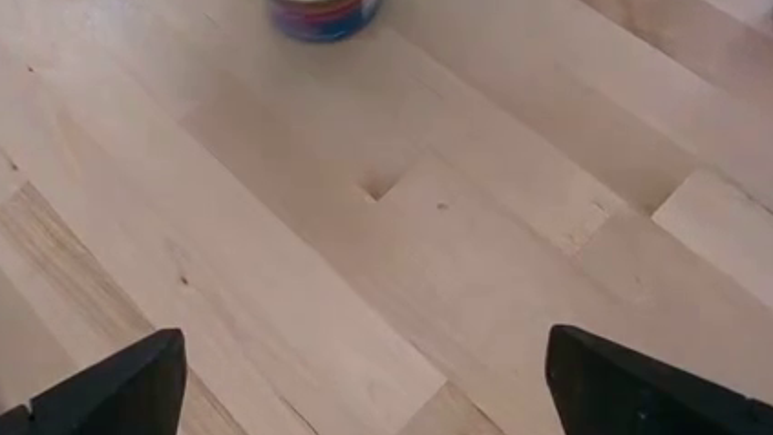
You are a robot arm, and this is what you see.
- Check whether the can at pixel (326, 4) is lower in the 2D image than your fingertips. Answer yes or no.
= No
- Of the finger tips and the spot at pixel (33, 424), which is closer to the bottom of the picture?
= The spot at pixel (33, 424)
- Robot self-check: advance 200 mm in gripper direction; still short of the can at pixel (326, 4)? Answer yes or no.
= Yes
